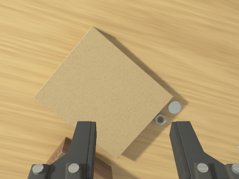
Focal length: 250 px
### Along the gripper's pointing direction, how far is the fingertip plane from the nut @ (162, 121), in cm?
17.5

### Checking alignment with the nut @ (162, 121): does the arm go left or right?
right

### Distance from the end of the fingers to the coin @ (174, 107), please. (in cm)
25.6

